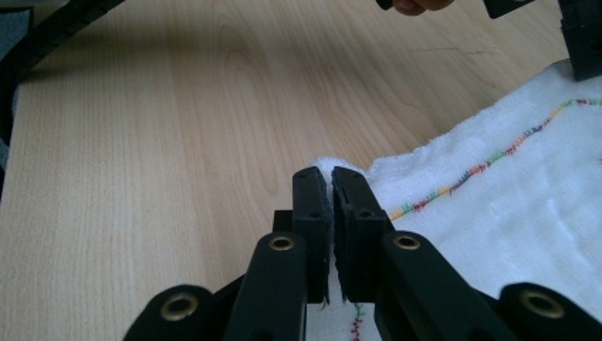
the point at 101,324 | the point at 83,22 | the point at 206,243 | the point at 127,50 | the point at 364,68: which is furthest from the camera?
the point at 364,68

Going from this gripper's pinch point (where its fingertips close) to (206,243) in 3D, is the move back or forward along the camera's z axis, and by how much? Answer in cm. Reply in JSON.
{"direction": "forward", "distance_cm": 4.2}

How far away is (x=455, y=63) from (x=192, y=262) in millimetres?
286

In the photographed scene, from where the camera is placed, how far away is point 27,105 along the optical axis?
17.5cm

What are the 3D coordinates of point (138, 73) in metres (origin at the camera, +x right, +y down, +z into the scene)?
(-0.108, -0.065, 0.205)

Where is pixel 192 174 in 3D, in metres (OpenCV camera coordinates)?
(-0.061, 0.002, 0.173)

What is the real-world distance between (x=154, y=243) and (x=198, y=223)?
2.2 centimetres

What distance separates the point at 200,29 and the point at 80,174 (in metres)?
0.145

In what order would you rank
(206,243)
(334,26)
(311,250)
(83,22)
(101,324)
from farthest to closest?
(334,26) > (83,22) > (206,243) > (101,324) > (311,250)

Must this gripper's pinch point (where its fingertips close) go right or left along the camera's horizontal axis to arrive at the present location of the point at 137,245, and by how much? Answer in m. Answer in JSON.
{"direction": "left", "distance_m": 0.087}

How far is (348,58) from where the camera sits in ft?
0.861

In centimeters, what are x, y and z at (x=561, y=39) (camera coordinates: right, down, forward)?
(31.6, -15.9, 37.2)

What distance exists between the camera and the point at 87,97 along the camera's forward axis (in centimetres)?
18.6

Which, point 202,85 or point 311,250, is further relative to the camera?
point 202,85

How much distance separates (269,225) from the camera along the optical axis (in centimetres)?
16.7

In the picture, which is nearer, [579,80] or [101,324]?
[101,324]

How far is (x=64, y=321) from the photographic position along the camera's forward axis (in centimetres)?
12.5

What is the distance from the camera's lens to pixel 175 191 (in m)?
0.166

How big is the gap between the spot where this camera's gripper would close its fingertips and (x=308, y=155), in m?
0.087

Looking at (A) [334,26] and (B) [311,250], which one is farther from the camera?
(A) [334,26]

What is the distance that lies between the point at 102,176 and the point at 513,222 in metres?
0.238

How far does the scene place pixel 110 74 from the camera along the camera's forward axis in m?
0.200

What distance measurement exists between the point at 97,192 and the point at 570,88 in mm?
280

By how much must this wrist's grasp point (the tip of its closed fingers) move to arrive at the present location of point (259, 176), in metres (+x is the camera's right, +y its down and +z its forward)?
(-0.033, -0.003, 0.069)

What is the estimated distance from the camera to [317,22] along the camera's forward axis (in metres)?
0.283

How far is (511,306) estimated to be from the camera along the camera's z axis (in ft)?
0.173
